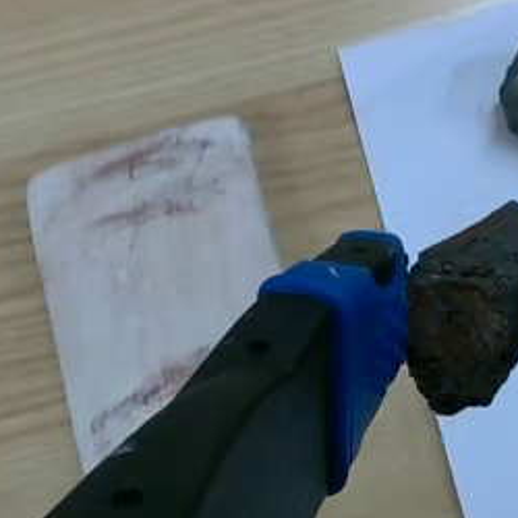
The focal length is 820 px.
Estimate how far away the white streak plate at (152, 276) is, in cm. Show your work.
Real size ≈ 6.1 cm
Edge pixels: (50, 317), (279, 265)
Apparent size = sqrt((279 - 50)^2 + (317 - 265)^2) = 235 px
Distance = focal length * real size / apparent size = 820 * 6.1 / 235 = 21.3 cm
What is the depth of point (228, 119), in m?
0.22
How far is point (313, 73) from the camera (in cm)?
23.3
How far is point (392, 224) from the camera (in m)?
0.22
